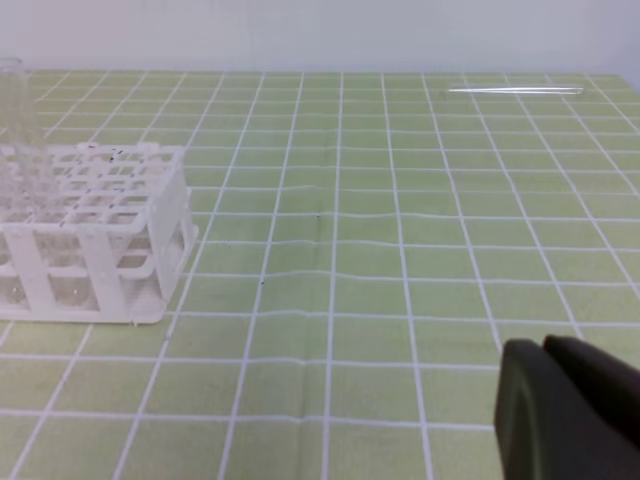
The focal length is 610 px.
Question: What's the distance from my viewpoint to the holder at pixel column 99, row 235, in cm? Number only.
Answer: 32.3

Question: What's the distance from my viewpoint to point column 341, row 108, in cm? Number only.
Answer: 65.2

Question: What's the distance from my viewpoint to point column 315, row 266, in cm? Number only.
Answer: 40.7

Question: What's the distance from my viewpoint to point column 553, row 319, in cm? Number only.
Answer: 36.1

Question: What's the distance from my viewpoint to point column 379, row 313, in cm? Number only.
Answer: 36.6

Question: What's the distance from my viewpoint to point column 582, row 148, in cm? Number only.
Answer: 56.5

